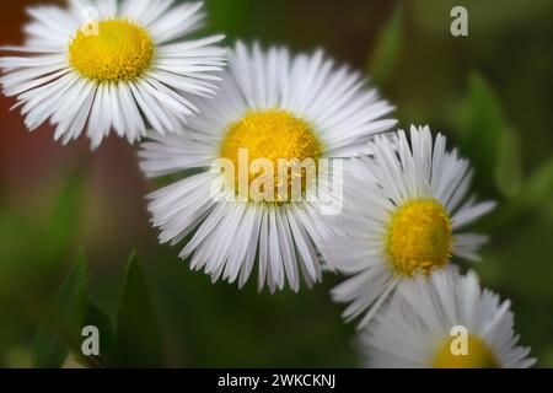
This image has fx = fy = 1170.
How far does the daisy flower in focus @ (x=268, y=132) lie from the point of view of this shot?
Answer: 3.9 inches
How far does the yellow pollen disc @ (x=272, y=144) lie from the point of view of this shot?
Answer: 3.8 inches
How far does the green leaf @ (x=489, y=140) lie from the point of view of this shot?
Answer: 4.4 inches
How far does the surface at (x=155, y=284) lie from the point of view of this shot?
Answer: 5.0 inches
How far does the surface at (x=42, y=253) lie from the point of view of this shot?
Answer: 4.6 inches
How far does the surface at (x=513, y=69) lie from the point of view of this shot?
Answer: 5.4 inches
